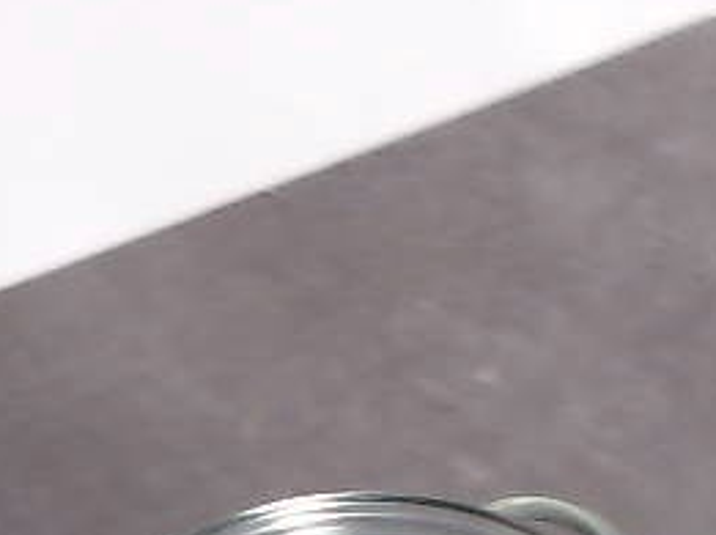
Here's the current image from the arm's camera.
Looking through the camera, point column 448, row 105 is about 107 cm away.
From the viewpoint of this photo, point column 67, row 327 is 84 cm away.
In camera coordinates, point column 42, row 196 has a depth of 88 cm.
From the viewpoint of this photo, point column 363, row 363 is 80 cm away.
The camera depth at point column 333, row 108 is 100 cm.
The z-distance from the camera to point column 289, row 193 is 97 cm.
